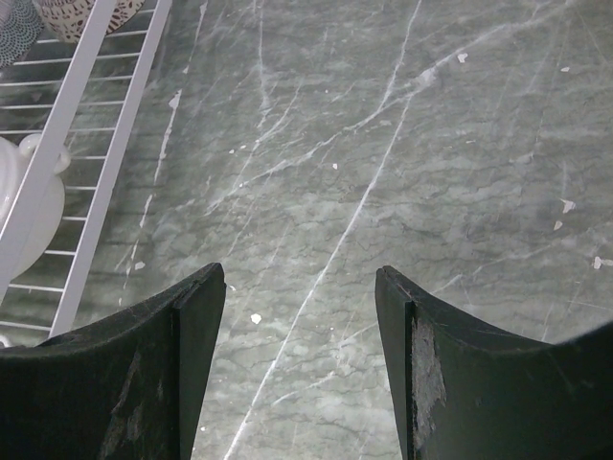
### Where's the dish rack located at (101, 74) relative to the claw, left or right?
left

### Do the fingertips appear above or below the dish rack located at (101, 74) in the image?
below

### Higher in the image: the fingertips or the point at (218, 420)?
the fingertips

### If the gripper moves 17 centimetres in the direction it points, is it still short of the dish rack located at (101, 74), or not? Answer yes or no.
yes

